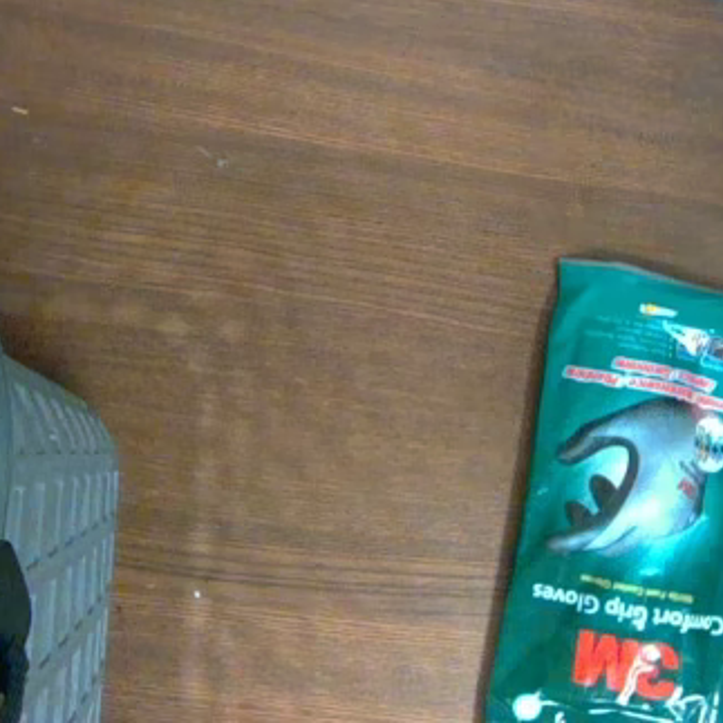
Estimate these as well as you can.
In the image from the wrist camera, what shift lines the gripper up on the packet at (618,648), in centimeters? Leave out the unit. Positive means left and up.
-13.0, -27.2
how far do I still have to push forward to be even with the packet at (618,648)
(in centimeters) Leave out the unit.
21.5
